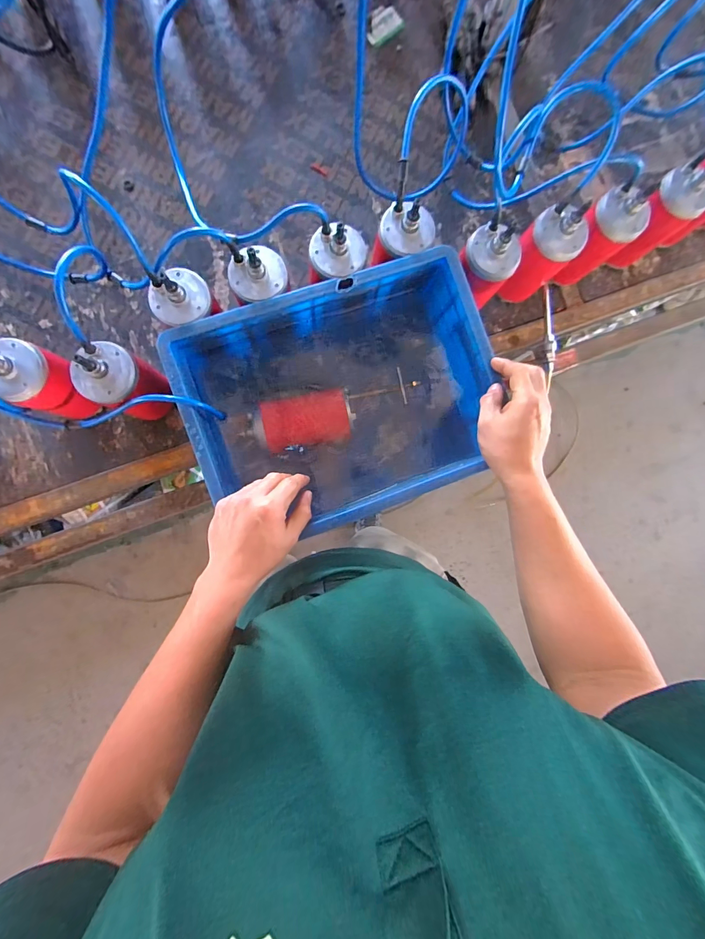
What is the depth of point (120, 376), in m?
0.465
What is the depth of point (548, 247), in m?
0.529
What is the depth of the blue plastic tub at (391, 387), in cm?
52.2
